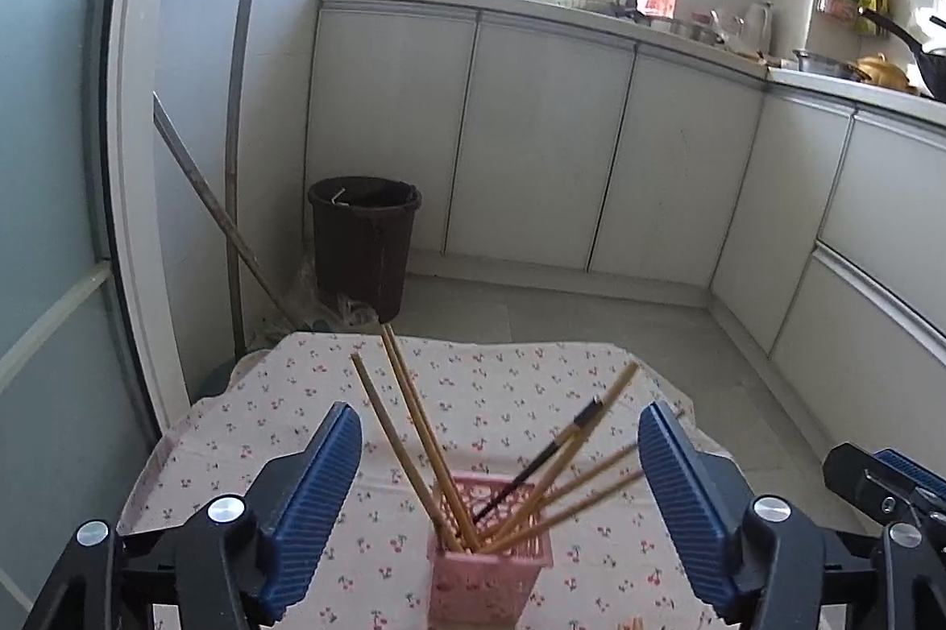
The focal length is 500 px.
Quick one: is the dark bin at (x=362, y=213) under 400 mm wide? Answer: yes
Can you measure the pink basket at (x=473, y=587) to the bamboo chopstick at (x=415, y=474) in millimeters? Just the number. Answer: 101
